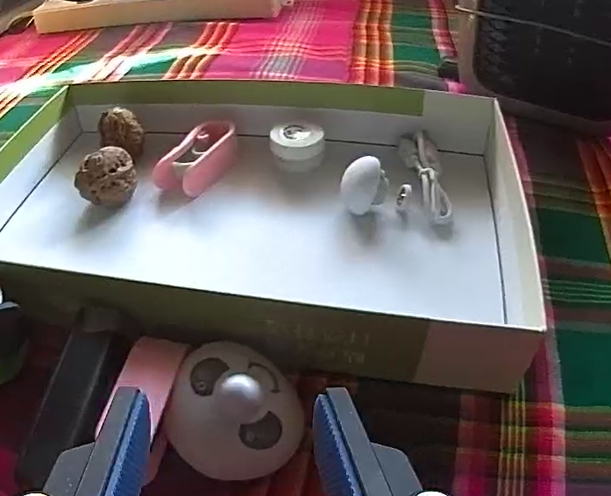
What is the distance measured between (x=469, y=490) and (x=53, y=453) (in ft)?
0.413

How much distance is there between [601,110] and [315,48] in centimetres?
21.5

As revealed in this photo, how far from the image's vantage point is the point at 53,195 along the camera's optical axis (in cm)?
26.0

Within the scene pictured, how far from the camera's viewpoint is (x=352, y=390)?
0.588 feet

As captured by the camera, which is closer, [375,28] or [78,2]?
[375,28]

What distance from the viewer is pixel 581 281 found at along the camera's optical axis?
21.3 centimetres

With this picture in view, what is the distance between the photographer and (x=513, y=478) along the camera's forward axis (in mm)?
153

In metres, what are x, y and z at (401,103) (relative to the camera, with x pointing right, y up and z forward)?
(0.049, 0.072, 0.264)

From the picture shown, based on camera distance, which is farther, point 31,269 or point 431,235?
point 431,235

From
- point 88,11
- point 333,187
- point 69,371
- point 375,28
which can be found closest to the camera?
point 69,371

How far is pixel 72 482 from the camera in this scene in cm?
7.9

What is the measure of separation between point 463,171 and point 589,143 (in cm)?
9.9

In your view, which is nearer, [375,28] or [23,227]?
[23,227]

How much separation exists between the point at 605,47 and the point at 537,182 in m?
0.088

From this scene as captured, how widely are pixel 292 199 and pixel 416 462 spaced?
13.6 centimetres

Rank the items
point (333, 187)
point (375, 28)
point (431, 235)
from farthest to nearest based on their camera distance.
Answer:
point (375, 28)
point (333, 187)
point (431, 235)

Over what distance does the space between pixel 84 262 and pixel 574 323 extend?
20.9 cm

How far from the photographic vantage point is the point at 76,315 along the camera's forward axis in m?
0.170

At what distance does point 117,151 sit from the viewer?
0.802 feet

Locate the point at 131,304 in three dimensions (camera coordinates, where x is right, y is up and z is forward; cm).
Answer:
(-5.8, -1.9, 17.3)

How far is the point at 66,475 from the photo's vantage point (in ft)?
0.266

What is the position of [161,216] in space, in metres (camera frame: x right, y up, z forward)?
(-0.067, 0.015, 0.246)

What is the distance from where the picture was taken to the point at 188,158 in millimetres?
261
